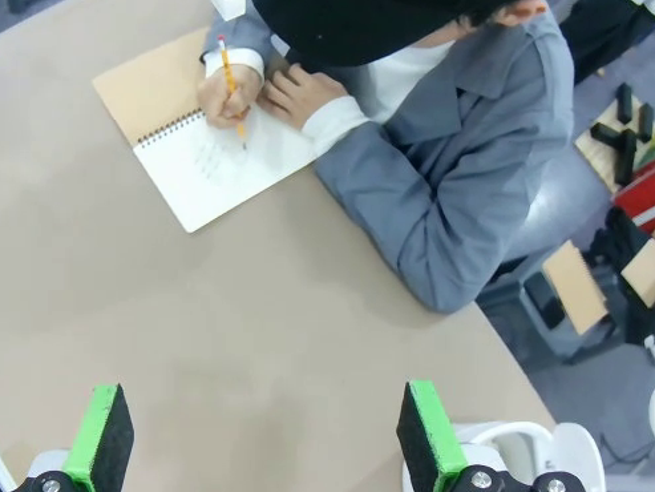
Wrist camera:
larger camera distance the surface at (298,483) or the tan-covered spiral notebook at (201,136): the tan-covered spiral notebook at (201,136)
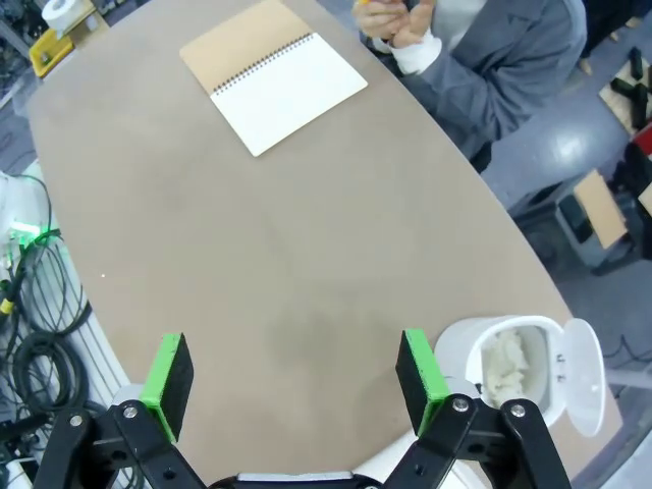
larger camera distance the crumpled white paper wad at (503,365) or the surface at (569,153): the surface at (569,153)
